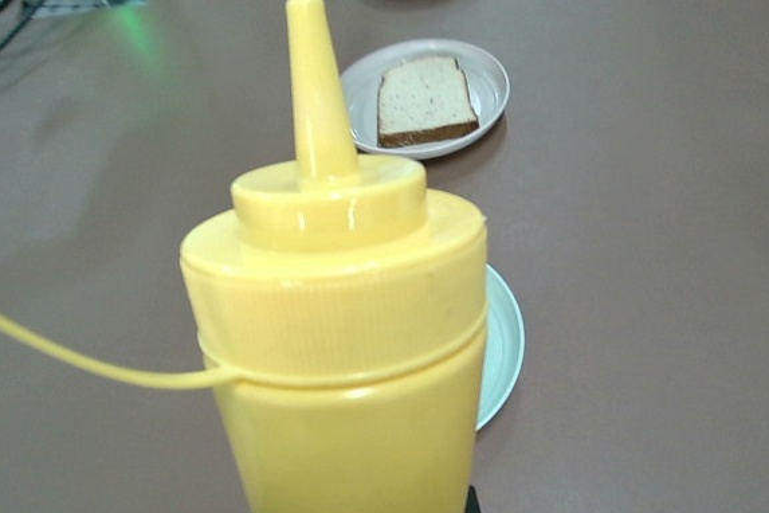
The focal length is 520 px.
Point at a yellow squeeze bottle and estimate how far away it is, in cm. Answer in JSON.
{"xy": [336, 288], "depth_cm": 7.9}
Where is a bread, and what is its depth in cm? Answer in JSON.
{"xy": [423, 94], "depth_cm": 57.6}
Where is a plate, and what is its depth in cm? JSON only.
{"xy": [485, 73], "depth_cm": 58.3}
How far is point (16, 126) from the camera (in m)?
0.672
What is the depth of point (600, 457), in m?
0.362
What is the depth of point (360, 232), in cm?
8.4
